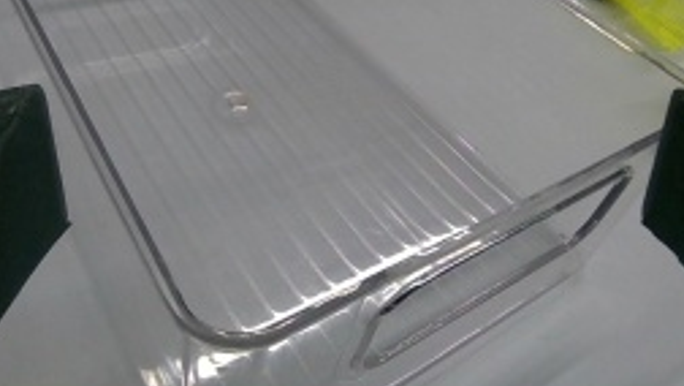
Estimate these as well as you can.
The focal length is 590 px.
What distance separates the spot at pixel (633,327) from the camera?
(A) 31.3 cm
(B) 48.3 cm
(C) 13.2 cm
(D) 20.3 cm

(D) 20.3 cm

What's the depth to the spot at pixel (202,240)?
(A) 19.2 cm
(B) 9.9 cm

(A) 19.2 cm

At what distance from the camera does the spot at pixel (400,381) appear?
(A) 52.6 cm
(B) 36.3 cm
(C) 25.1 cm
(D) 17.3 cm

(D) 17.3 cm

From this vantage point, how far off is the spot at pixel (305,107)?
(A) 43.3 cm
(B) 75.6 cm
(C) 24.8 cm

(C) 24.8 cm

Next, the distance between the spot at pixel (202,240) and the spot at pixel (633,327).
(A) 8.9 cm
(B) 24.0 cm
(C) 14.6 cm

(C) 14.6 cm

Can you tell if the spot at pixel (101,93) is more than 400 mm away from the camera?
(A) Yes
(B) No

(B) No

